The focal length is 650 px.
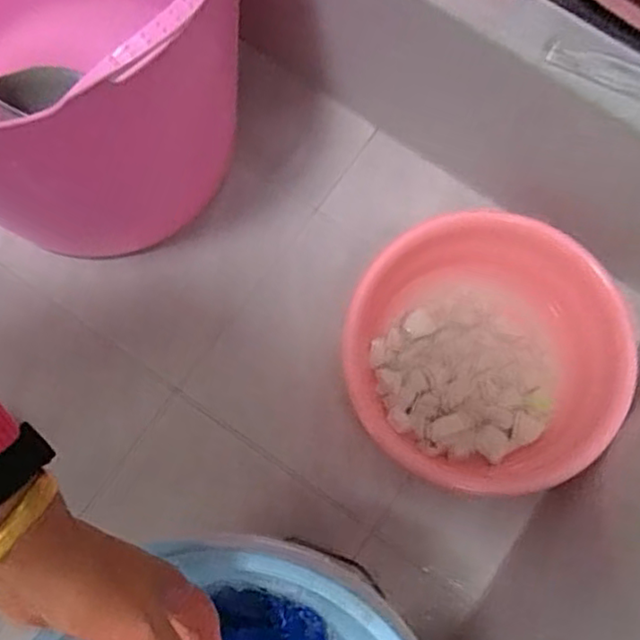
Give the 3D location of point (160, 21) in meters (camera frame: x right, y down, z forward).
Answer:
(-0.110, -0.204, 0.473)

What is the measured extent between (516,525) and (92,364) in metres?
0.558

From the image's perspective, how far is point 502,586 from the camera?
750 mm

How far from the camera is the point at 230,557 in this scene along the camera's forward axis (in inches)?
16.30

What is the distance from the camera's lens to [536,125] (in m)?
0.778

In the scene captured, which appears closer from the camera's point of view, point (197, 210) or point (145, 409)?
point (145, 409)

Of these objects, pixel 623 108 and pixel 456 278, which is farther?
pixel 456 278

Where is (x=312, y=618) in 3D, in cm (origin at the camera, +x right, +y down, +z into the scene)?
(-0.6, 21.6, 45.2)

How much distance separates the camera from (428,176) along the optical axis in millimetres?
896

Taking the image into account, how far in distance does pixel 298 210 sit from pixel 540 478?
1.519 feet

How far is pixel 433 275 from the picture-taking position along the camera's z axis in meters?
0.830

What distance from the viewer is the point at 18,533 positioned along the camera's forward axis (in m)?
0.276

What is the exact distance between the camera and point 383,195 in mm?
893

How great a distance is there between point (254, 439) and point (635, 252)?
54.6 centimetres

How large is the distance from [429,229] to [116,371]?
42.9 cm

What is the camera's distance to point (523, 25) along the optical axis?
2.360 feet

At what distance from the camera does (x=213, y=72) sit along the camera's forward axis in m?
0.836

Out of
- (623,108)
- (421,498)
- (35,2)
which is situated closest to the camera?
(623,108)

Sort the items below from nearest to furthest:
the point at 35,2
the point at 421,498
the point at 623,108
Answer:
the point at 623,108, the point at 421,498, the point at 35,2

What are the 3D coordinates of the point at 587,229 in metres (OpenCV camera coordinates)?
(0.351, -0.115, 0.878)

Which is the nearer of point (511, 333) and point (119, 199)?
point (511, 333)

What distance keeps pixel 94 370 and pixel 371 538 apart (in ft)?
1.336

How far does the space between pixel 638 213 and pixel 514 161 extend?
6.42 inches
